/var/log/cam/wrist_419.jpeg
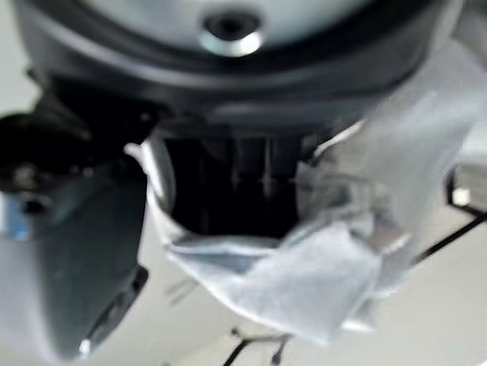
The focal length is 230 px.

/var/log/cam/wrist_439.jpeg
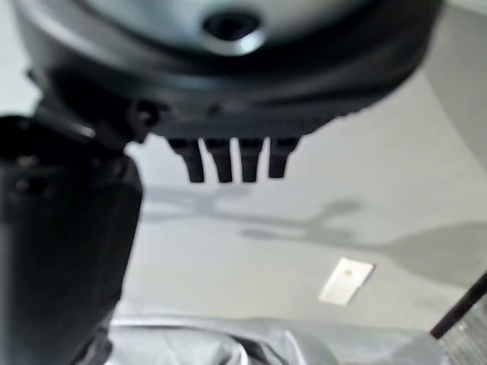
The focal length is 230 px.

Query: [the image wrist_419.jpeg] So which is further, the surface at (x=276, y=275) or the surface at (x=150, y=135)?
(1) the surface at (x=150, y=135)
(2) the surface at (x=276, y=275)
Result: 2
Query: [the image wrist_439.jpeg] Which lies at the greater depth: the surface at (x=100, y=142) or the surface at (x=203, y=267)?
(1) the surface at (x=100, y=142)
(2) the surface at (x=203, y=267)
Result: 2
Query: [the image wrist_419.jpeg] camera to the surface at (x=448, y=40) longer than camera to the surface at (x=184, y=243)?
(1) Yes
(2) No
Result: 1
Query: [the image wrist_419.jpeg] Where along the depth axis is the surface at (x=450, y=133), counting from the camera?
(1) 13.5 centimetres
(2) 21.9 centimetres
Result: 1
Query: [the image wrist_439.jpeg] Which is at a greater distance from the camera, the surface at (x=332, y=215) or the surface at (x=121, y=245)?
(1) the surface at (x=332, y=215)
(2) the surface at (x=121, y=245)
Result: 1
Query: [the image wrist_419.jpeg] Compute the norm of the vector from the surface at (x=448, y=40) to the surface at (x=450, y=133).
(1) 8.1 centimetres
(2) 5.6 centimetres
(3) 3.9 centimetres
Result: 1
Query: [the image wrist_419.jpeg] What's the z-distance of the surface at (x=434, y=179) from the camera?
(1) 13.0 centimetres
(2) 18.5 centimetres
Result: 1
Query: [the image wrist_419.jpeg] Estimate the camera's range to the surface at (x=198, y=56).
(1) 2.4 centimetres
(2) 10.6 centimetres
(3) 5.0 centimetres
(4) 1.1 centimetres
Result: 3
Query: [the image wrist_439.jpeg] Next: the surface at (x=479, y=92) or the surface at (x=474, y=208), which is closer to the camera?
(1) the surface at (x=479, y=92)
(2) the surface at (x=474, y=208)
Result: 1
